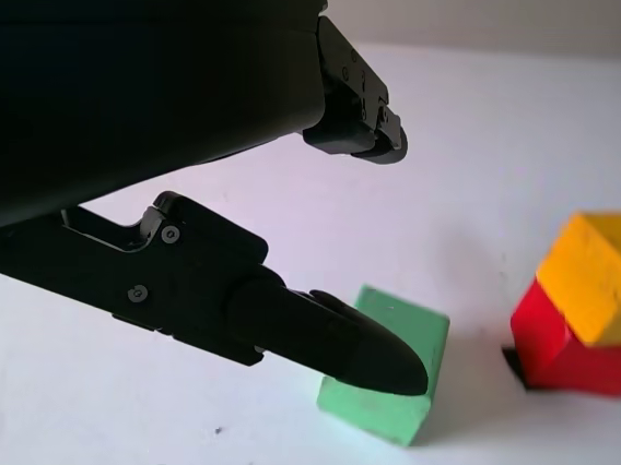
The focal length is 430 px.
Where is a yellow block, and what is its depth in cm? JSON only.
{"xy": [588, 273], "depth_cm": 19.5}
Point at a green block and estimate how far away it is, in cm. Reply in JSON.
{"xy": [391, 416], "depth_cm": 18.8}
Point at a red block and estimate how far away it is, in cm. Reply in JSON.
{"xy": [557, 361], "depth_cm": 21.8}
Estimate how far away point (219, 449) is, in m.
0.198
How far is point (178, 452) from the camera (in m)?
0.195
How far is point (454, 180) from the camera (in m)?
0.371
